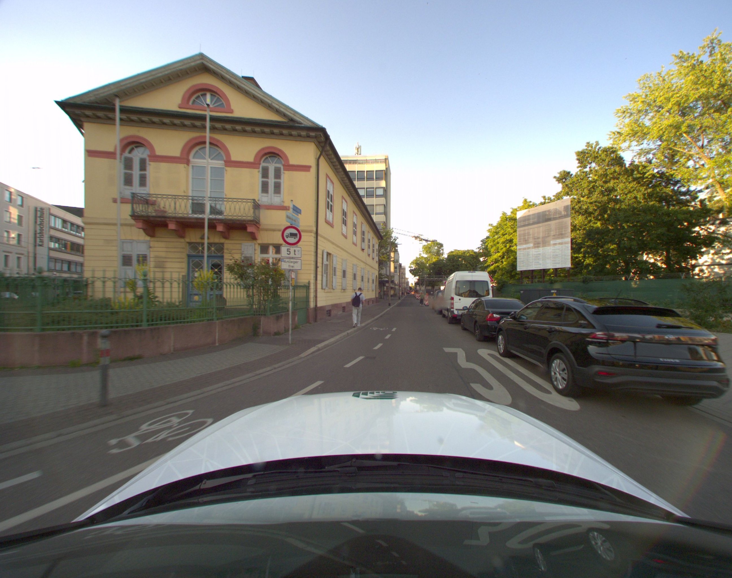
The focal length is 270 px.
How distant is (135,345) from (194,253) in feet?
25.0

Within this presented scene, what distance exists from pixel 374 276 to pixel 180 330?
28.9 m

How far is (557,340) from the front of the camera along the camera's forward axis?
169 inches

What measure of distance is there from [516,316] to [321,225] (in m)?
10.8

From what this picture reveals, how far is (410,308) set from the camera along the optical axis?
1039 inches

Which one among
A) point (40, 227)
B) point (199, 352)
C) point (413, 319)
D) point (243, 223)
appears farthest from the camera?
point (40, 227)

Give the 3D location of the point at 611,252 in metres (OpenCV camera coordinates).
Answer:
(27.23, -3.87, 31.06)

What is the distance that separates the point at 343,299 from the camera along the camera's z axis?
18995 millimetres

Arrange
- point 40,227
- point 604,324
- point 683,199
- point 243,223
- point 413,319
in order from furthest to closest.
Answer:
point 40,227 > point 683,199 > point 413,319 > point 243,223 > point 604,324

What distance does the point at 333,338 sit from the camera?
8.82 m

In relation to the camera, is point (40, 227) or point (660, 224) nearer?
point (660, 224)

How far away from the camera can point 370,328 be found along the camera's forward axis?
11.8 m

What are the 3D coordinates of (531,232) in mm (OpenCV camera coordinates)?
(15704, -5235, 26739)

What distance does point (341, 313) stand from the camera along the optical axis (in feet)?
59.2

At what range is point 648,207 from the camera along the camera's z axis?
2325cm

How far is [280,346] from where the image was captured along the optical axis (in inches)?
292

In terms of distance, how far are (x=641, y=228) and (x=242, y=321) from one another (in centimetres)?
3377

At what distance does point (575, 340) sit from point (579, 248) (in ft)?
112

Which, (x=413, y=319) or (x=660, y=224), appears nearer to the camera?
(x=413, y=319)

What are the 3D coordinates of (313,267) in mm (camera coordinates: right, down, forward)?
(-2767, -953, 13231)

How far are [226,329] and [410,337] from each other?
5.60 m

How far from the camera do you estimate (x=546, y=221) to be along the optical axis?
2556cm

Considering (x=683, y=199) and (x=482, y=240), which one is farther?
(x=482, y=240)
